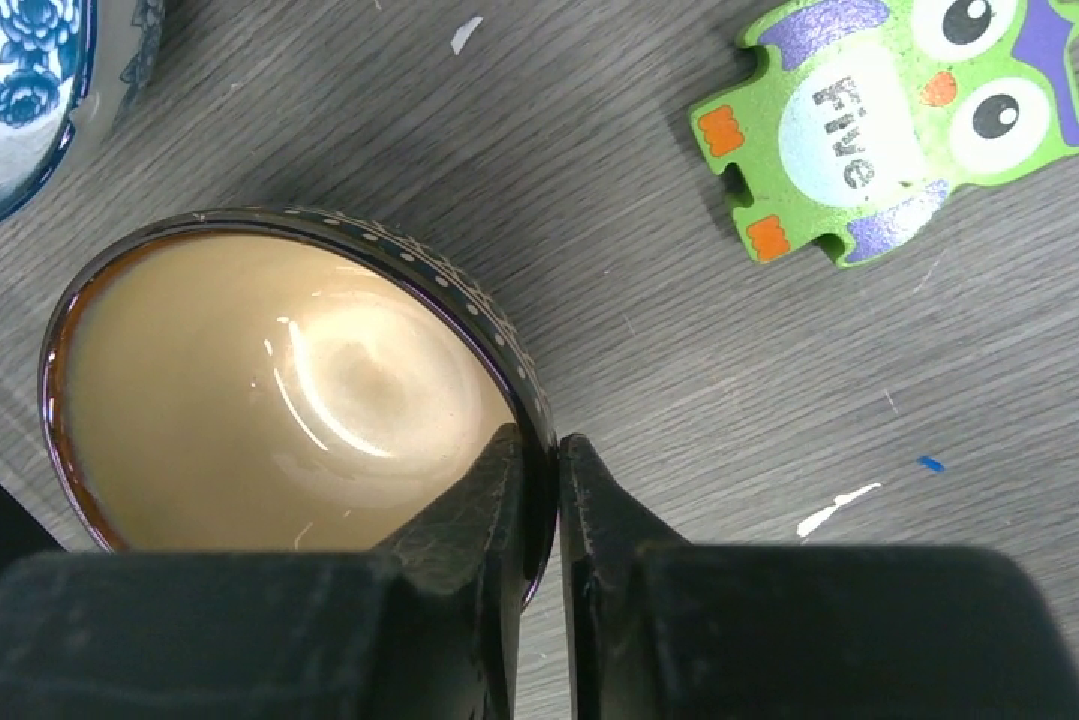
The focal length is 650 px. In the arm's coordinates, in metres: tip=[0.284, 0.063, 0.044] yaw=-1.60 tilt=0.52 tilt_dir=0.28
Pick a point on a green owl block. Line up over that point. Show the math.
Green owl block: pixel (905, 101)
Where the gripper would land: (566, 387)
Gap right in the picture ~ 0.069 m
Gap up in the picture ~ 0.074 m
Picture right, in the arm's axes = (cos(yaw), sin(yaw)) = (cos(-1.60), sin(-1.60)) = (-0.029, -1.000)
Picture up, in the arm's axes = (-sin(yaw), cos(yaw)) = (1.000, -0.029)
Move = gap right * picture right + gap up * picture up = 0.069 * (-0.029, -1.000) + 0.074 * (1.000, -0.029) = (0.072, -0.071) m
Target = tip + move = (0.284, 0.063) + (0.072, -0.071) = (0.356, -0.008) m
Length of the move = sqrt(0.072**2 + (-0.071)**2) = 0.101 m
Lined up to begin with (within 0.02 m)? 0.101 >= 0.02, so no
